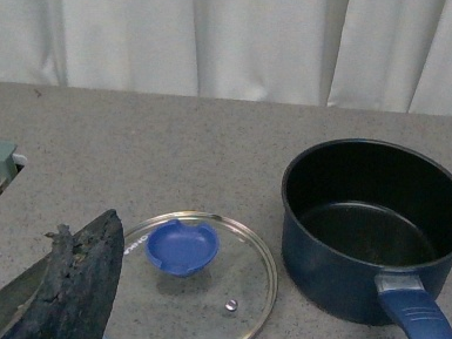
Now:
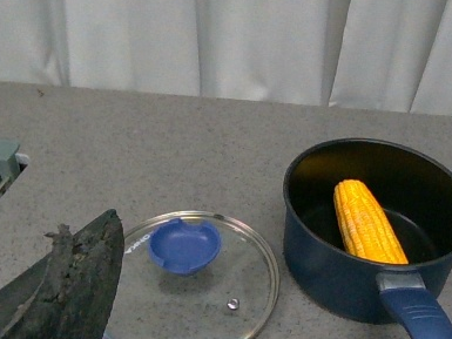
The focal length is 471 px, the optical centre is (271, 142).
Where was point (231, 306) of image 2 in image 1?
[229, 307]
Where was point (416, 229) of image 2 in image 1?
[414, 230]
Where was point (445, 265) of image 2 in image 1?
[444, 266]
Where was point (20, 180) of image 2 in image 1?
[17, 180]
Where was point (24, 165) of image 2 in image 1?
[21, 166]
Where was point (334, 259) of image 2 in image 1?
[332, 260]
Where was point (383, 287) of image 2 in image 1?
[381, 289]
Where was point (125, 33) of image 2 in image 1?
[122, 33]
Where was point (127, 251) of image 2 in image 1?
[125, 252]
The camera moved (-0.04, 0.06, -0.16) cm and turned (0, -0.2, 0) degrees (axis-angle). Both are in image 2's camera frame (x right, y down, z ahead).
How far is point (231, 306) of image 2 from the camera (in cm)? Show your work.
Match in image 1: (229, 307)
Lens distortion: small
Without the rotation = (229, 307) rotated by (0, 0.2, 0) degrees = (231, 307)
Shift in y = 307 - 306 = 1 px, too small to triangulate
Depth by eye ≈ 40.5 cm
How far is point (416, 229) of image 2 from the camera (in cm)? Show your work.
Match in image 1: (414, 230)
Lens distortion: small
Without the rotation = (414, 230) rotated by (0, 0.2, 0) degrees = (416, 230)
Shift in y = 230 - 229 = 1 px, too small to triangulate
Depth by eye ≈ 49.0 cm
